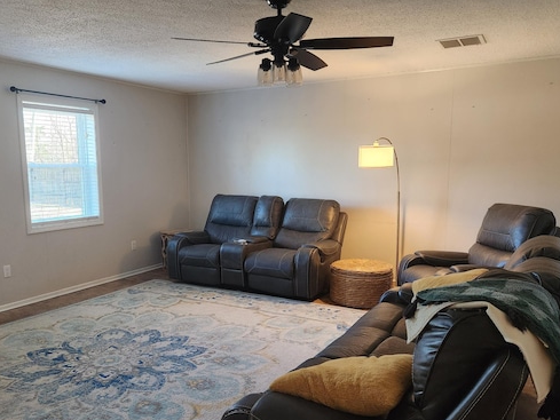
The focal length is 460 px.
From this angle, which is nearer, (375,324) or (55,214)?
(375,324)

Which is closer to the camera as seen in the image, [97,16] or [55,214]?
[97,16]

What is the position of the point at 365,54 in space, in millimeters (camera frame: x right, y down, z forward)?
(788, -1437, 4434)

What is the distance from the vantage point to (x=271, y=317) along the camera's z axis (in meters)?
4.23

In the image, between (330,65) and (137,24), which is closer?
(137,24)

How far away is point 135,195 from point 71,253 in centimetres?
120

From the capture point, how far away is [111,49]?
13.4ft

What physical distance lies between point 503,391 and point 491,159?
423cm

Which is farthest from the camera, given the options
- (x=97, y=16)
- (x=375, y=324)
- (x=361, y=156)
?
(x=361, y=156)

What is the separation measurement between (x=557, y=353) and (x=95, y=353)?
302 centimetres

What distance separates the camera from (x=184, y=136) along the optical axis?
681 cm

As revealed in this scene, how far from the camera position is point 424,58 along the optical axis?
4709 millimetres

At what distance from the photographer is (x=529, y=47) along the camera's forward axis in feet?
14.1

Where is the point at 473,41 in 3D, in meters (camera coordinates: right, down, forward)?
(1.62, -1.41, 4.09)

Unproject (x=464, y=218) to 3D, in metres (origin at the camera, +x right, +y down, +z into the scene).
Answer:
(1.99, 0.09, 5.14)

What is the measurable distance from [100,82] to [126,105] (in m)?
0.46

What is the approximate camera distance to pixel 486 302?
1.30 meters

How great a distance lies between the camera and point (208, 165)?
6.73 meters

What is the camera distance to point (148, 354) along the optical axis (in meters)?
3.31

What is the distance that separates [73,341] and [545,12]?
4.16 metres

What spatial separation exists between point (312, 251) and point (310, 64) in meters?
2.02

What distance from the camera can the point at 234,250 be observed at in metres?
5.05

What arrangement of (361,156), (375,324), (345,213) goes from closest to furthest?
1. (375,324)
2. (361,156)
3. (345,213)
